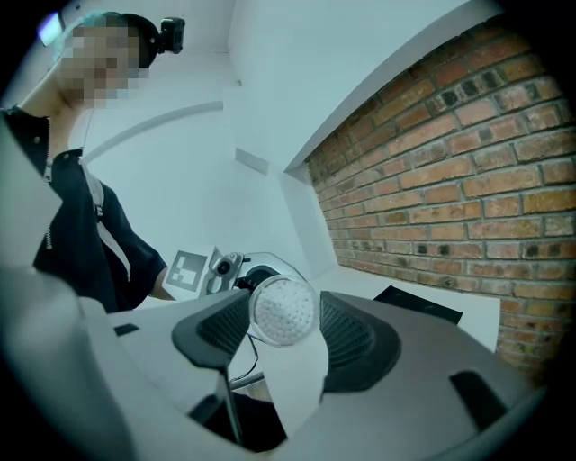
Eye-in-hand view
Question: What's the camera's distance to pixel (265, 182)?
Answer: 34.3 inches

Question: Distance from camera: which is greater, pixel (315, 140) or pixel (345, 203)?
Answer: Pixel (345, 203)

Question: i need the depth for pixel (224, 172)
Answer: 31.1 inches

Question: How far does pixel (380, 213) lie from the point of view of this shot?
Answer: 18.5 inches

